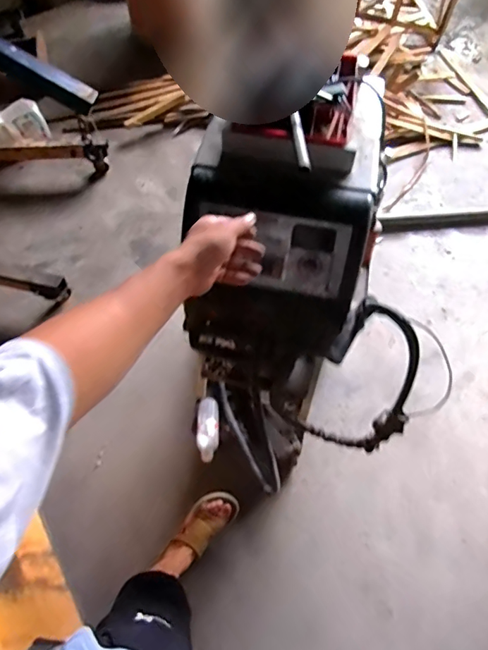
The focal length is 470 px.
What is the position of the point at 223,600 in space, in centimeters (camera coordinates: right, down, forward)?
(-6.0, 80.0, 135.1)

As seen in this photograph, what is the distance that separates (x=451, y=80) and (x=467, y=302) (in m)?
1.400

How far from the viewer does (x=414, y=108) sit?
91.03 inches

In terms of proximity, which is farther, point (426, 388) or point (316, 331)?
point (426, 388)

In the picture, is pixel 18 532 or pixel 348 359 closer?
pixel 18 532

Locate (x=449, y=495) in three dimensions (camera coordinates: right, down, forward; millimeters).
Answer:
(631, 525, 1429)

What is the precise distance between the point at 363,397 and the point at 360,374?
84 mm

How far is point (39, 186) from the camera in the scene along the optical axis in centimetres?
202.4

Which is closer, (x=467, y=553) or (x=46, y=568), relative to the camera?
(x=46, y=568)

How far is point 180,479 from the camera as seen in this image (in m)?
1.388

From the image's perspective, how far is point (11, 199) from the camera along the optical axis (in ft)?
6.586

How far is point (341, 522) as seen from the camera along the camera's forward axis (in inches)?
53.70

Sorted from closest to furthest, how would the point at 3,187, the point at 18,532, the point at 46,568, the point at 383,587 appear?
1. the point at 18,532
2. the point at 46,568
3. the point at 383,587
4. the point at 3,187

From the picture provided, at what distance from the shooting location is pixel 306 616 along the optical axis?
1277 mm

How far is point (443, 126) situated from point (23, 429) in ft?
8.170

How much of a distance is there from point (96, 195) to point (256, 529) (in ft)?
4.872

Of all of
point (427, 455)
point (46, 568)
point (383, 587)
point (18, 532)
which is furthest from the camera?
point (427, 455)

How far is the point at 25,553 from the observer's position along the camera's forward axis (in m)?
1.033

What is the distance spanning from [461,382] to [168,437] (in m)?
1.017

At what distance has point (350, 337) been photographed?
2.913 ft

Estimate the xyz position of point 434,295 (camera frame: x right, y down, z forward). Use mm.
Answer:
(725, -112, 1776)

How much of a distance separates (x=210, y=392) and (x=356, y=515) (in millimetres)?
562

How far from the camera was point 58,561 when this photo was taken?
122.3cm
